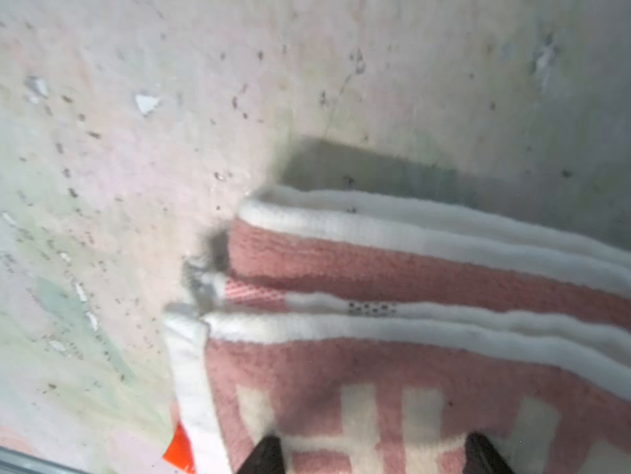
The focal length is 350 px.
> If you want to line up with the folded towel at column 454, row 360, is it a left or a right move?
Right
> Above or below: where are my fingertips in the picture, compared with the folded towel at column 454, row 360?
Below
